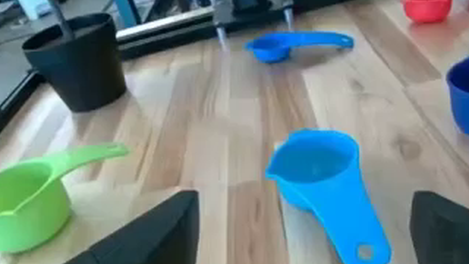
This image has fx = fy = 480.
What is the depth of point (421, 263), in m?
0.100
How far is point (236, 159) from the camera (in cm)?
43.6
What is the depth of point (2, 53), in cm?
407.3
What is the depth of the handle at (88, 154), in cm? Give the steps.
Actual size ≈ 6.5 cm
Edge pixels: (51, 167), (121, 144)
Size in the image = √((121 - 51)² + (167 - 144)²) = 74 px
Distance = focal length × actual size / size in the image = 480 × 6.5 / 74 = 42.2 cm
